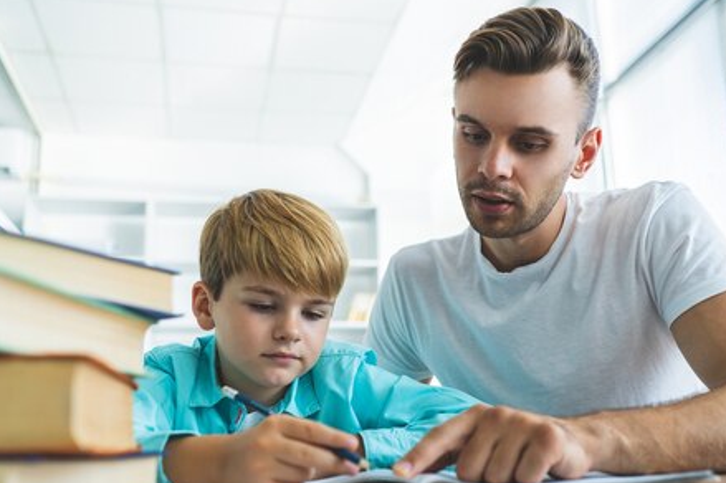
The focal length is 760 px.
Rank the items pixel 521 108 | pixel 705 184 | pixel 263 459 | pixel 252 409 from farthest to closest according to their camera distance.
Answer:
pixel 705 184 > pixel 521 108 > pixel 252 409 > pixel 263 459

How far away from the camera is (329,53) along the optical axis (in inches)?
151

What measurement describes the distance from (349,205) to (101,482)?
4.30 meters

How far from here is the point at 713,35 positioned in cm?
259

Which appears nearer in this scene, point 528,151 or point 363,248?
point 528,151

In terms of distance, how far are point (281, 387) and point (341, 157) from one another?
3.99 metres

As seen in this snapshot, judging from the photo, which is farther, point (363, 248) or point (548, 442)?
point (363, 248)

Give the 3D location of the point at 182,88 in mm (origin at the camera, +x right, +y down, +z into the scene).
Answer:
(-971, -823, 4140)

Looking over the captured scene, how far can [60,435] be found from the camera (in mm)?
347

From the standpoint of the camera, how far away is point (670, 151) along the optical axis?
9.31ft

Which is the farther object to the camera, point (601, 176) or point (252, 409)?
point (601, 176)

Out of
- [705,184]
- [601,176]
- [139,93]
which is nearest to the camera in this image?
[705,184]

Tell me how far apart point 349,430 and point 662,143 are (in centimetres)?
234

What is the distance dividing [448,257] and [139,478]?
1085 mm

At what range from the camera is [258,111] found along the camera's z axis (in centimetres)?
444

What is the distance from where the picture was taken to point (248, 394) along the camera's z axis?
1.10 m

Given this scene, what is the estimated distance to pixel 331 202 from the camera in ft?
15.5

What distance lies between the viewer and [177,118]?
4502 mm

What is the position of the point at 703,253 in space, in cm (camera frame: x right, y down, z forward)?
(51, 2, 113)

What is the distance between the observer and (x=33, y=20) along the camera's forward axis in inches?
137

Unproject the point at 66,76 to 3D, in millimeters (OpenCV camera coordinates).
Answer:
(-1527, -847, 3980)

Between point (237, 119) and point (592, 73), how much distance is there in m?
3.37

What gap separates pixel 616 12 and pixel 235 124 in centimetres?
232
